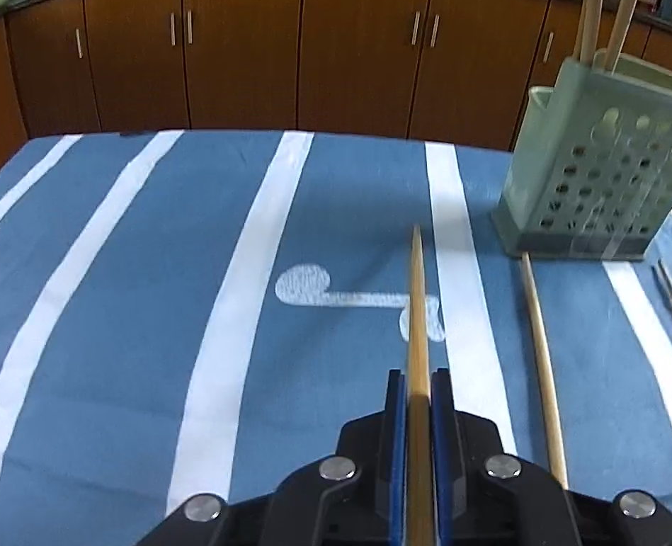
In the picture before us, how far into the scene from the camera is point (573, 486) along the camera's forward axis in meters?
0.167

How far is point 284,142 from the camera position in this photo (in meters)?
0.382

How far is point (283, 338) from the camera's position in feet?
0.762

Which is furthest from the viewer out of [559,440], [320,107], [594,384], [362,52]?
[320,107]

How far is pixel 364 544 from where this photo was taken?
0.064 metres

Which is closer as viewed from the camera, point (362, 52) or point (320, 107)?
point (362, 52)

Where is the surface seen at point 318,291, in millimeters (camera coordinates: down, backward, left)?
(11, -258, 11)

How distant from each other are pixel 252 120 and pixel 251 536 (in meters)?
1.475

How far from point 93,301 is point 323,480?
229 mm

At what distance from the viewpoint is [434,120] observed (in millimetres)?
1387

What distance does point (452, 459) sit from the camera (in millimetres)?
80

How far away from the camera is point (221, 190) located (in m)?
0.329

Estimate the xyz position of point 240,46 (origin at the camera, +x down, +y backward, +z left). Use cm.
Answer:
(-70.1, -121.8, 32.7)

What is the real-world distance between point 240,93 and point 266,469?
1.369 meters

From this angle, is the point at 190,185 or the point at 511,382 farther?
the point at 190,185

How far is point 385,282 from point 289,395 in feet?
0.311

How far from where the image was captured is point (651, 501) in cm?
5.5
